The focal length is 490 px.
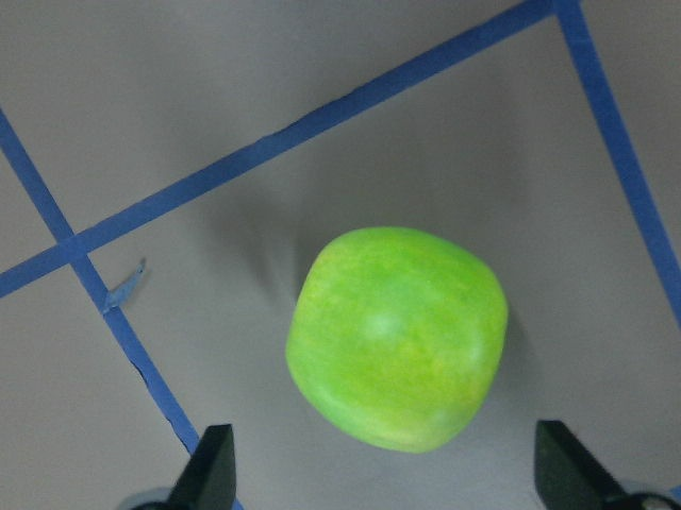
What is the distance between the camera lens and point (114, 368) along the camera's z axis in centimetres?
23.6

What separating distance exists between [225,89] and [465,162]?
0.11 m

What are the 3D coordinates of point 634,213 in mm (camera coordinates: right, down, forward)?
(125, -19, 212)

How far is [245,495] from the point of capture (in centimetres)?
24.8

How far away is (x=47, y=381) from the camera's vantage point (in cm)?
23.8

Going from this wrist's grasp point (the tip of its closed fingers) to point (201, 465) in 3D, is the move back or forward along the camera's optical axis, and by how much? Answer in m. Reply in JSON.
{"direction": "back", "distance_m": 0.038}

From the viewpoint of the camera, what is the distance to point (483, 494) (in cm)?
24.4

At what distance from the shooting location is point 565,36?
19.8 cm

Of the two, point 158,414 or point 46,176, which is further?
point 158,414

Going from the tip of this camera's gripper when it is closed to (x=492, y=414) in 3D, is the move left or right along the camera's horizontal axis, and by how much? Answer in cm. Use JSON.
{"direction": "right", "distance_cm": 5.8}

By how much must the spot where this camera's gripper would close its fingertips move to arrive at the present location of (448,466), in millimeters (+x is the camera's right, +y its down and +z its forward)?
(39, 45, 81)

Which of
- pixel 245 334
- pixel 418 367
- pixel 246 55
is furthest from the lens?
pixel 245 334

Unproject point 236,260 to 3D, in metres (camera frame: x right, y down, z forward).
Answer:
(-0.048, 0.002, 0.222)

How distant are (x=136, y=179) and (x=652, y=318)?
0.24 metres

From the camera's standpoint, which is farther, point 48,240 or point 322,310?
point 48,240

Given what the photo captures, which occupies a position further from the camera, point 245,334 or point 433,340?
point 245,334

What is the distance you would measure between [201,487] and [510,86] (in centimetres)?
18.2

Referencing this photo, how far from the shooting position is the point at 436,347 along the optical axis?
0.15 metres

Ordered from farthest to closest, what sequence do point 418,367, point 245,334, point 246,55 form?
point 245,334
point 246,55
point 418,367

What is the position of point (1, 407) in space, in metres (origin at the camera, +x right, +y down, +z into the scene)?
(-0.168, 0.074, 0.242)

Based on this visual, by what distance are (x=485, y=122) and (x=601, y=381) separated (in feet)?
0.43

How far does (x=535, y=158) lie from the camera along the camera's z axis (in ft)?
0.68

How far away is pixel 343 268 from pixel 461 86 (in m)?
0.10

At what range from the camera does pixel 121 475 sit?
9.74 inches

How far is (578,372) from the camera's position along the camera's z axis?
22.8 cm

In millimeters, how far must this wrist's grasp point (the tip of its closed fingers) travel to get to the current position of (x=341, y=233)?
90

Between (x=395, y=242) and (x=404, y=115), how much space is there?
7.0 centimetres
